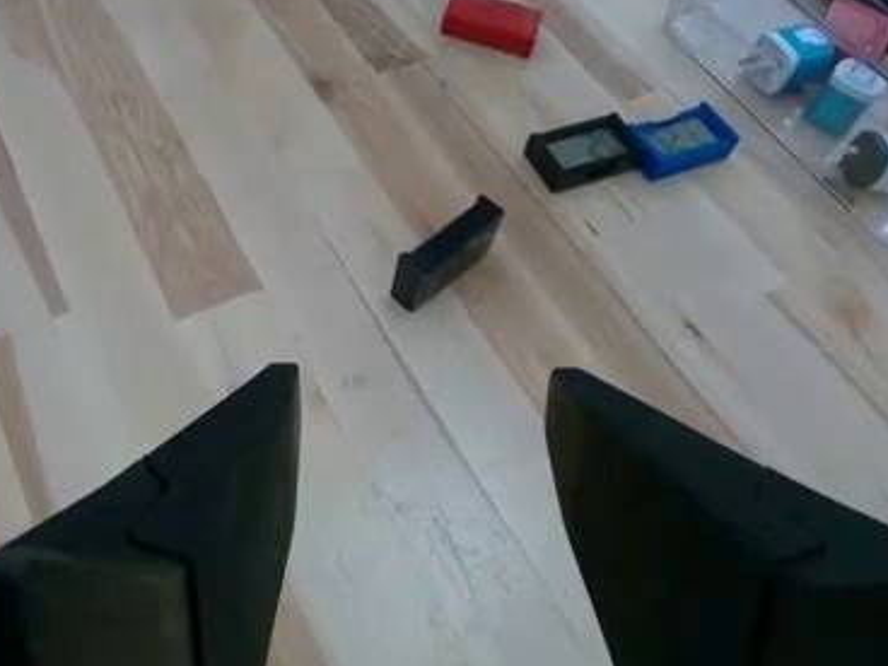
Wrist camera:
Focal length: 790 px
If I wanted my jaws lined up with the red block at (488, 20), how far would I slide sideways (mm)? 76 to the right
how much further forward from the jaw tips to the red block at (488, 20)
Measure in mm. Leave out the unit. 440
